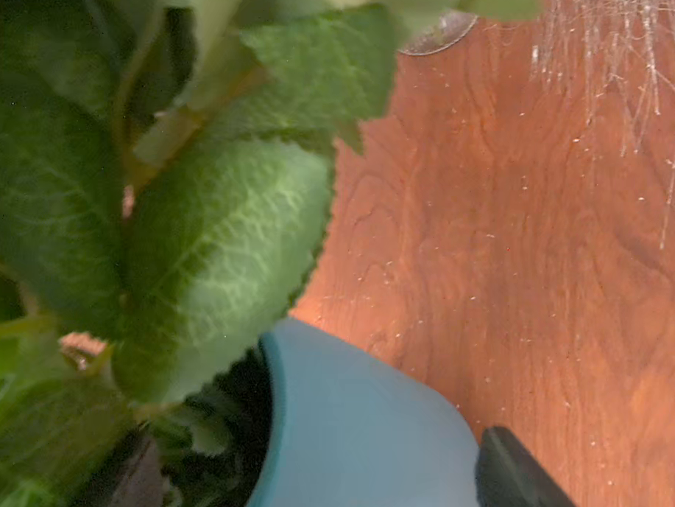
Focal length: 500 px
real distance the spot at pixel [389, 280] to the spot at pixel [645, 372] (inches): 6.2
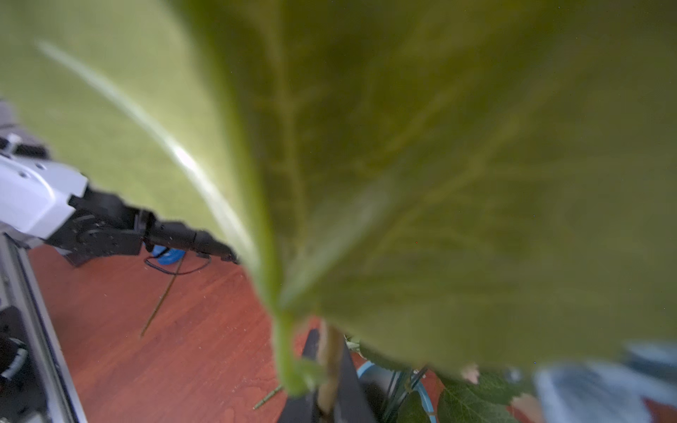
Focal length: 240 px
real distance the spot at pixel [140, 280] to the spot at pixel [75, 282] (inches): 4.5
